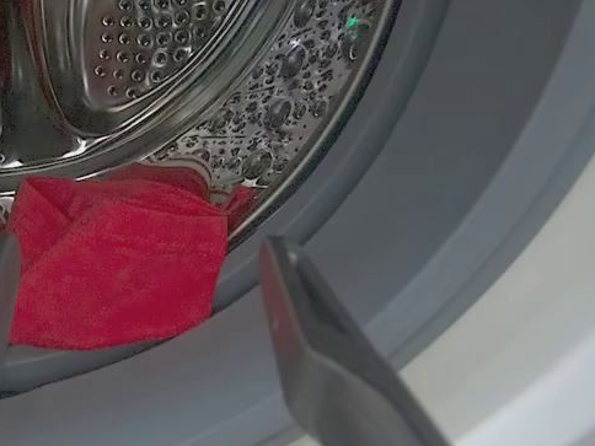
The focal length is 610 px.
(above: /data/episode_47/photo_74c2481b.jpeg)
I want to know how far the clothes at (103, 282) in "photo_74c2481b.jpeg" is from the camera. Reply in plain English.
Judging by eye, the clothes at (103, 282) in "photo_74c2481b.jpeg" is 18.5 cm from the camera.
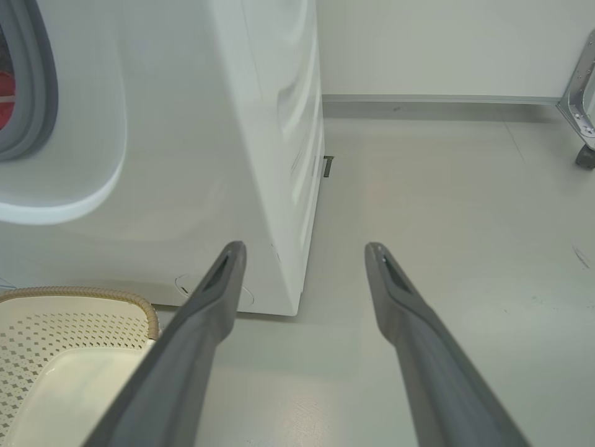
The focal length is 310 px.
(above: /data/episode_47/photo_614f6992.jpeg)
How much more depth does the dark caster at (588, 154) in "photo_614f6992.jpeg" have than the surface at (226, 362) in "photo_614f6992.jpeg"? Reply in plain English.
Compared with the surface at (226, 362) in "photo_614f6992.jpeg", the dark caster at (588, 154) in "photo_614f6992.jpeg" is farther from the lens by 17.3 cm.
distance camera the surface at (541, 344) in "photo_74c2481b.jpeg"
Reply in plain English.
The image puts the surface at (541, 344) in "photo_74c2481b.jpeg" at a depth of 18.2 cm.
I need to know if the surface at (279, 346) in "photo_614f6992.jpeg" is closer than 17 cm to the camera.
No.
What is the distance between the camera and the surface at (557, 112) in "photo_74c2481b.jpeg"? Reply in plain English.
In camera coordinates, the surface at (557, 112) in "photo_74c2481b.jpeg" has a depth of 12.5 cm.
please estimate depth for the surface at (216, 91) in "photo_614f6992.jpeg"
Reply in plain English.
In camera coordinates, the surface at (216, 91) in "photo_614f6992.jpeg" has a depth of 18.9 cm.
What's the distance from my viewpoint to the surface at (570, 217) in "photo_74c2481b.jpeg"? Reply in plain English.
The surface at (570, 217) in "photo_74c2481b.jpeg" is at a depth of 14.7 cm.
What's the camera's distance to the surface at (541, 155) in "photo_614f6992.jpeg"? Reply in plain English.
The camera is separated from the surface at (541, 155) in "photo_614f6992.jpeg" by 65.3 cm.
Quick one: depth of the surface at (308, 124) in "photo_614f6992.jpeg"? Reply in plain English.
The estimated depth of the surface at (308, 124) in "photo_614f6992.jpeg" from the camera is 44.9 cm.
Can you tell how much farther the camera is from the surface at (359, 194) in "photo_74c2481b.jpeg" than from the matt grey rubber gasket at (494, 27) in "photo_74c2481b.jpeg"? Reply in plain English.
The surface at (359, 194) in "photo_74c2481b.jpeg" is more remote from the camera than the matt grey rubber gasket at (494, 27) in "photo_74c2481b.jpeg" by 4.3 cm.
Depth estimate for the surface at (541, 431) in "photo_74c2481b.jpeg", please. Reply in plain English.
From the lens, the surface at (541, 431) in "photo_74c2481b.jpeg" is about 20.8 cm away.
